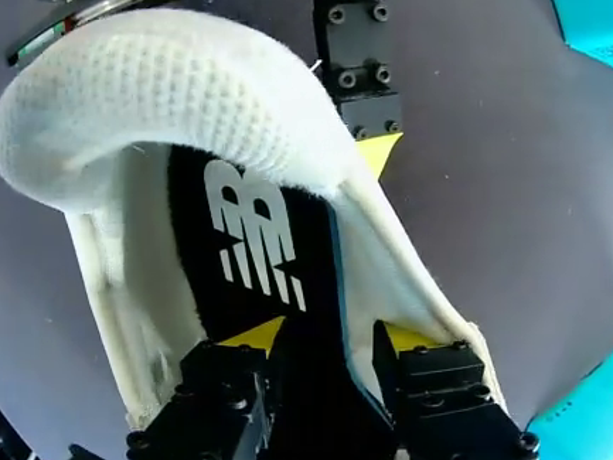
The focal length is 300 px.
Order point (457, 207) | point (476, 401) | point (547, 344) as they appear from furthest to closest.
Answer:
point (547, 344) → point (457, 207) → point (476, 401)

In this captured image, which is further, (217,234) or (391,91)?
(217,234)

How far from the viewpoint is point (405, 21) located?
12.6 centimetres

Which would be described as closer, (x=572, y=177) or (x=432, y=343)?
(x=432, y=343)

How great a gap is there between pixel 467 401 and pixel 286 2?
180 mm

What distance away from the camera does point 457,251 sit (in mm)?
159

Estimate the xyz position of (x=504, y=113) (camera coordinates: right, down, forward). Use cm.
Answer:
(12.1, -7.0, 14.3)

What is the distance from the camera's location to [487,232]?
159 mm

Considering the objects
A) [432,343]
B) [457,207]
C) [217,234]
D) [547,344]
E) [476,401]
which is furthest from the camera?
[547,344]

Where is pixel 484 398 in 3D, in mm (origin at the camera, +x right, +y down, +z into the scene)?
(49, 49, 63)

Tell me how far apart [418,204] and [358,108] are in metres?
0.084

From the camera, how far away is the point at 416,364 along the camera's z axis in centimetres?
7.7

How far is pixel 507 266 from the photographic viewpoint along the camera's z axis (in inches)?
6.60

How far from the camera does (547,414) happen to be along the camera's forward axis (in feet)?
0.750

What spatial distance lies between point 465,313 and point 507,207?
0.245 ft

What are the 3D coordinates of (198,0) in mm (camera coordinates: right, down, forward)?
(-59, -115, 112)

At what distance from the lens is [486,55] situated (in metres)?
0.134

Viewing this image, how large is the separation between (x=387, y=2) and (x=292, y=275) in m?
0.147

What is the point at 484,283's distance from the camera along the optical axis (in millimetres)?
168

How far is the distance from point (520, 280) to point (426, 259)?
0.089 metres

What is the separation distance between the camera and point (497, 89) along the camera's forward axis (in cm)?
13.9

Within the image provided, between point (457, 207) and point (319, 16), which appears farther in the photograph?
point (457, 207)

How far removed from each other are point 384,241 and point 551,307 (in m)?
0.225
